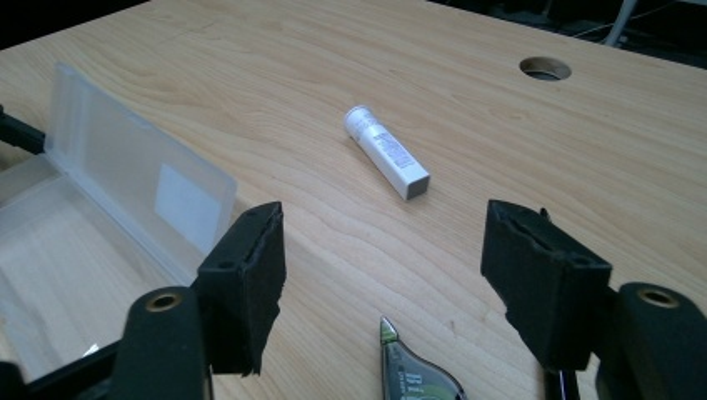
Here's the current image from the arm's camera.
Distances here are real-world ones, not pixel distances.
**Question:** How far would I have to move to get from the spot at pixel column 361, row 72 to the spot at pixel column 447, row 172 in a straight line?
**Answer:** 16.2 cm.

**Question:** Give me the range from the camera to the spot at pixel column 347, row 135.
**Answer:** 30.6 cm.

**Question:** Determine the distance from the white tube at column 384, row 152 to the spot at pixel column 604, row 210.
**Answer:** 15.4 cm.

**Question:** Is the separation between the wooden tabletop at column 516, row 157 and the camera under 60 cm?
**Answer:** Yes.

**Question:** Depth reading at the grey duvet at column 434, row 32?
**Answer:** I can't spot any grey duvet.

